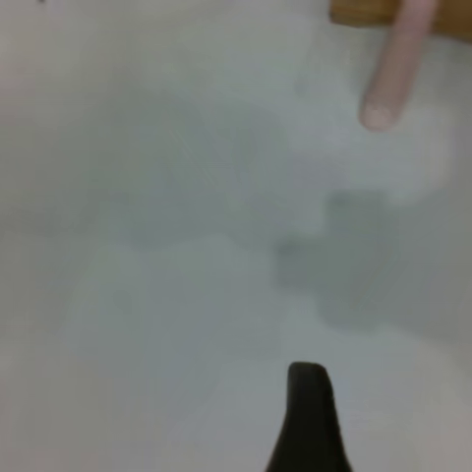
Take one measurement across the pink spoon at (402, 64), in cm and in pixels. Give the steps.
True span: about 1.3 cm
Opposite edges: (382, 56), (417, 70)
Apparent span = sqrt((417 - 382)^2 + (70 - 56)^2) = 38 px
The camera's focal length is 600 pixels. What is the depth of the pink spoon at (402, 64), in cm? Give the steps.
Depth = focal length * true span / apparent span = 600 * 1.3 / 38 = 20.5 cm
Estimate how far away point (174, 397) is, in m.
0.282
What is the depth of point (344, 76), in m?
0.243
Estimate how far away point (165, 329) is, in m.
0.276
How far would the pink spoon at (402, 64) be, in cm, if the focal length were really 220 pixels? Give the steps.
Depth = focal length * true span / apparent span = 220 * 1.3 / 38 = 7.5 cm
